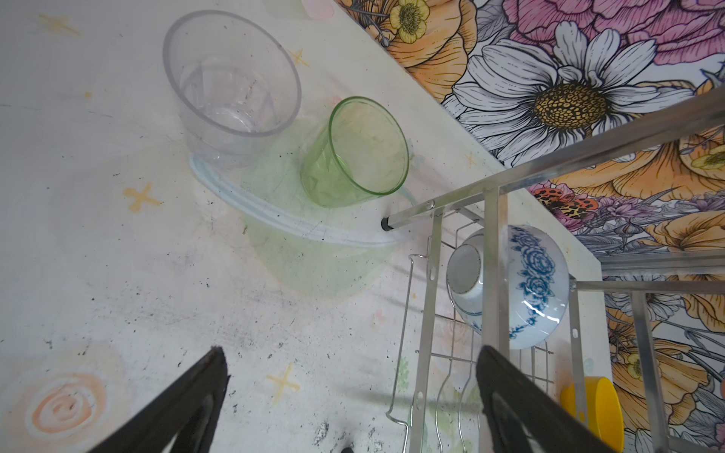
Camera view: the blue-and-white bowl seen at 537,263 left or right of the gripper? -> Pretty sure it's right.
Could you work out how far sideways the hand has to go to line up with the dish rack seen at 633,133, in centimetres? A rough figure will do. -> Estimate: 15 cm right.
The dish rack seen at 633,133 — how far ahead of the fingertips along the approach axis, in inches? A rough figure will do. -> 3 in ahead.
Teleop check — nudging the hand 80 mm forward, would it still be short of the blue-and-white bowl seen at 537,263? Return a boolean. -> True
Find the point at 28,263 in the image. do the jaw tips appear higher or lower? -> In the image, the jaw tips appear lower than the point at 28,263.
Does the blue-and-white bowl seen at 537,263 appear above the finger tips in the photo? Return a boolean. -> True.
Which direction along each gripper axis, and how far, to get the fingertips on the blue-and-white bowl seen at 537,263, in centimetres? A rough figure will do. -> Shift 16 cm right, 4 cm down and 11 cm forward.
